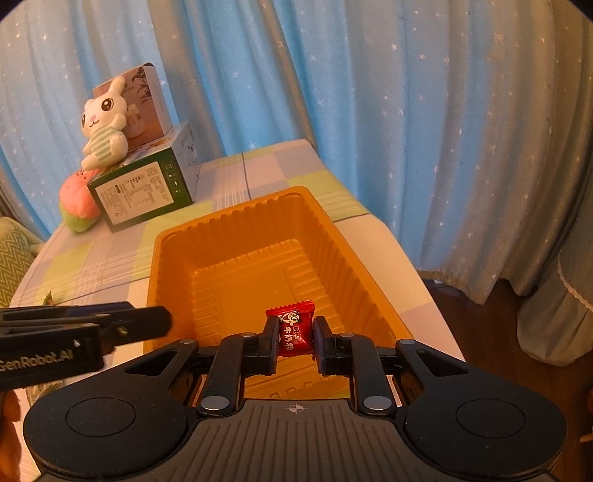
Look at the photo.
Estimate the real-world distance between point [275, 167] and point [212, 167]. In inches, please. 7.1 inches.
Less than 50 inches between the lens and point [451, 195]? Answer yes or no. Yes.
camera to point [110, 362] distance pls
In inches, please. 11.0 inches.
